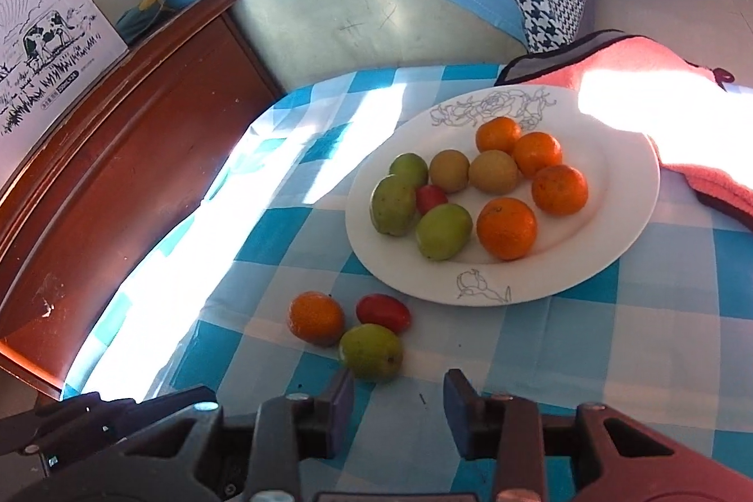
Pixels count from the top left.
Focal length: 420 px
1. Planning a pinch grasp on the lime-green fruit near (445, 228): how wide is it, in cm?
3.4 cm
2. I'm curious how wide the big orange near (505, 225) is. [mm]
32 mm
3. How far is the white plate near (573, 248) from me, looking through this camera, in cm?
20.1 cm
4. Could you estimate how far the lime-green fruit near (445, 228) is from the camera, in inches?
8.8 in
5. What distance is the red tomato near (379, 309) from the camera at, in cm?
22.0 cm
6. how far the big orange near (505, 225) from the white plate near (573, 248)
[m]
0.038 m
